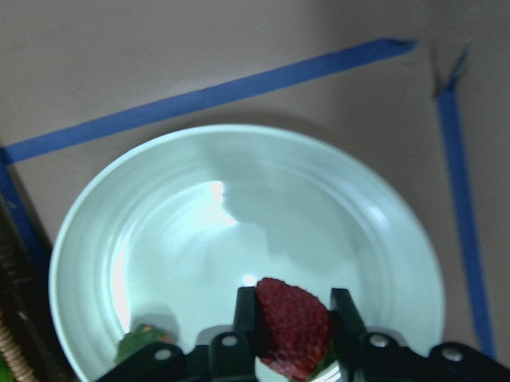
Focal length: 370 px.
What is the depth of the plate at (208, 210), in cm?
19.5
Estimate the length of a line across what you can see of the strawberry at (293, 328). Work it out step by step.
True span ≈ 2.4 cm
Edge pixels: (268, 329), (330, 328)
Span in pixels = √((330 − 268)² + (329 − 328)²) = 62 px
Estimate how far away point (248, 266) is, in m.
0.207
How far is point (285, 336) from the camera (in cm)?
13.3
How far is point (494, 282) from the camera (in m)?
0.207
